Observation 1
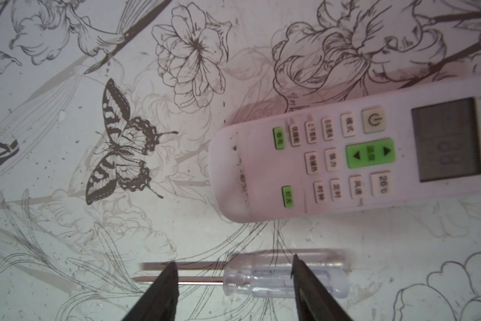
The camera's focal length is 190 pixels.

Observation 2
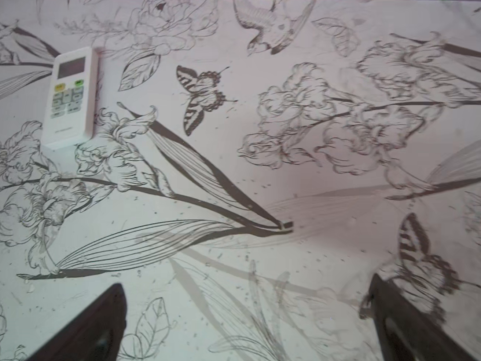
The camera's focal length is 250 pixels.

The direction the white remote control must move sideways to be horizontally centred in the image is right.
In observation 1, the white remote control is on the right.
